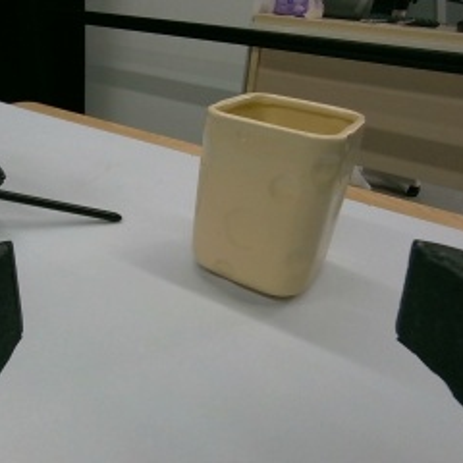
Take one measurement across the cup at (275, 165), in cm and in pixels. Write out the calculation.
True size: about 13.0 cm
Edge pixels: (250, 287), (289, 100)
Size in the image = sqrt((289 - 250)^2 + (287 - 100)^2) = 191 px
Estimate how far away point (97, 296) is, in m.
0.260
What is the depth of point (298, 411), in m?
0.195
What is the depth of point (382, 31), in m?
1.189
